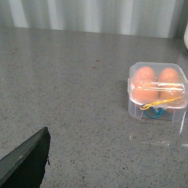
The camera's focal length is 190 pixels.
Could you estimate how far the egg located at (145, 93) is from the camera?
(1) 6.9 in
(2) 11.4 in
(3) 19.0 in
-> 2
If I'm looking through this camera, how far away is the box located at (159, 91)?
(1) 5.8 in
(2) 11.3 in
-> 2
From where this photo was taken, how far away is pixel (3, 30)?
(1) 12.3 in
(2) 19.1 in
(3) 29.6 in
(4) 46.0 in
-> 3
